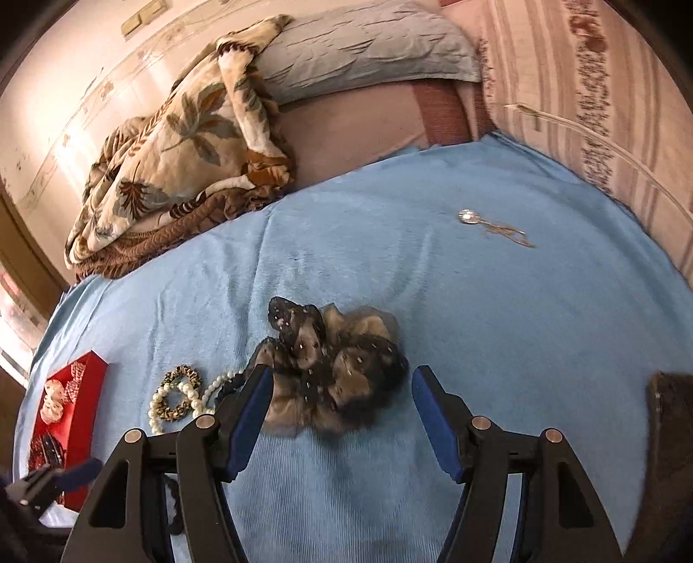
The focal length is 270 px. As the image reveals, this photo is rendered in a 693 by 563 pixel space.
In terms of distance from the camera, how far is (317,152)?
16.28 inches

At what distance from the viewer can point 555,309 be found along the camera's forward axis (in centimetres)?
15.1

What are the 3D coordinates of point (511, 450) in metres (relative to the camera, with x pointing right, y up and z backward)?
(0.053, -0.048, -0.062)

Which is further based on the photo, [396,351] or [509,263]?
[509,263]

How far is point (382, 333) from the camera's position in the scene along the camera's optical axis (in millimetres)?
156

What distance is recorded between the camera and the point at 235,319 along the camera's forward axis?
0.250 meters

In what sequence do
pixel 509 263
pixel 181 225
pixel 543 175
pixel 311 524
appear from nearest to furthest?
pixel 311 524
pixel 509 263
pixel 543 175
pixel 181 225

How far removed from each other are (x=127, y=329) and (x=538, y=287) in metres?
0.509

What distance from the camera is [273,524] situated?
0.116m

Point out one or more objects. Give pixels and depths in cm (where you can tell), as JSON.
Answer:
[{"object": "sheer black-and-grey scrunchie", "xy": [334, 377], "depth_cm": 13.4}, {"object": "leaf-print quilt", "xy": [173, 160], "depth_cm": 34.1}, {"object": "grey pillow", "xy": [368, 48]}]

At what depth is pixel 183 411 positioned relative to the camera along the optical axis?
0.623 ft

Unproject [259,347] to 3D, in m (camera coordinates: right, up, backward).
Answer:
(-0.049, -0.028, -0.151)

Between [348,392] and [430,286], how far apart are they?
116 millimetres

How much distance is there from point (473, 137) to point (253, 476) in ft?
1.992

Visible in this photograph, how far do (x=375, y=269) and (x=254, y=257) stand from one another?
0.162 meters

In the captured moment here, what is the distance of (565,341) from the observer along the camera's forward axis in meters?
0.133

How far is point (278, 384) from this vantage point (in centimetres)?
14.1

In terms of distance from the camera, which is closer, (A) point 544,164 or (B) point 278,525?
(B) point 278,525
